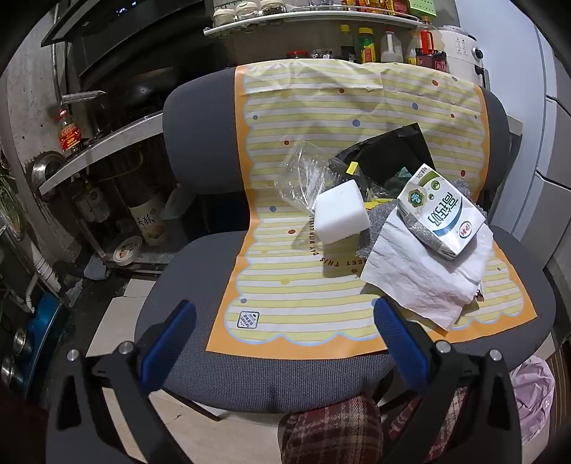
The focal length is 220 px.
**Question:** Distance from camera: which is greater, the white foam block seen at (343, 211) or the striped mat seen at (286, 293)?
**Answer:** The striped mat.

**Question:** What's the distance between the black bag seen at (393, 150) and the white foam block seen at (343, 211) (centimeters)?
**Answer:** 17.6 cm.

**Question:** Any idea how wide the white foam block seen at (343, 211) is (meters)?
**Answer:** 0.069 m.

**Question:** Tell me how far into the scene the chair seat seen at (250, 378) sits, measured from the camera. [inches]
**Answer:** 9.1 in.

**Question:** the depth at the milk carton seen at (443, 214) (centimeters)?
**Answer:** 21.1 cm.

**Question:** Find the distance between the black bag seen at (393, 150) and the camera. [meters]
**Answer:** 0.325 m.

